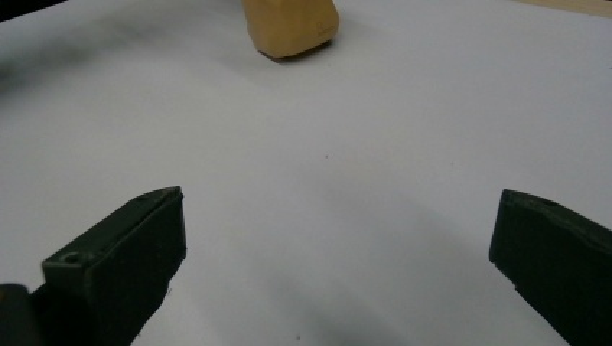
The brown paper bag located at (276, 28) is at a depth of 10.3 in.
